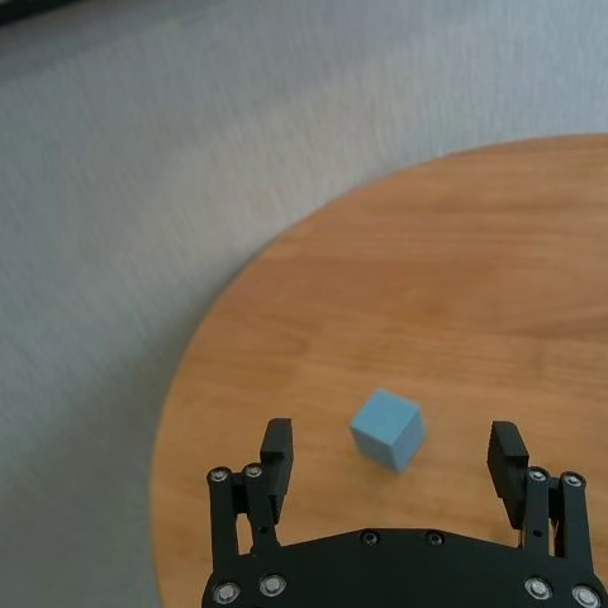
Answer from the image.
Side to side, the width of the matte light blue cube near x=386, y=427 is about 0.041m.
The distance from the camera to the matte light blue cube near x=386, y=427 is 0.276m.
